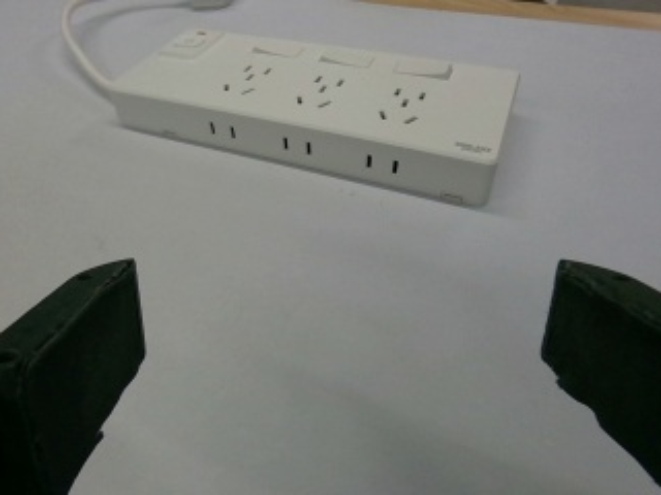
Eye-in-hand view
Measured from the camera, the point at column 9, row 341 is 6.1 centimeters away.
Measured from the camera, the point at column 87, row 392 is 7.0 centimeters away.
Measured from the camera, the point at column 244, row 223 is 20.2 centimeters away.
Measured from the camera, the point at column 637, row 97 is 26.8 centimeters away.
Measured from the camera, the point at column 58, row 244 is 19.5 centimeters away.
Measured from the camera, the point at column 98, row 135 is 25.5 centimeters away.
